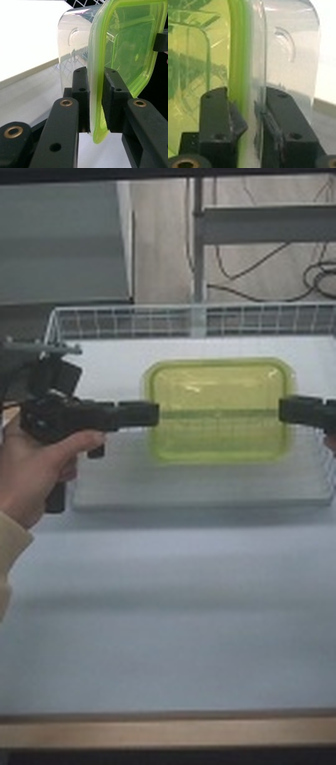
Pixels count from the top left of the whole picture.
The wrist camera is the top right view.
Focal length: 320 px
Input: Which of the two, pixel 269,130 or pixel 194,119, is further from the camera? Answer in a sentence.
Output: Pixel 194,119 is deeper.
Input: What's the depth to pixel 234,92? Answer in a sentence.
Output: The depth is 10.2 cm.
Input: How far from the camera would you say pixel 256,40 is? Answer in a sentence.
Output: It's roughly 9.9 cm from the lens.
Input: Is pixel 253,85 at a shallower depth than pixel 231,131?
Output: no
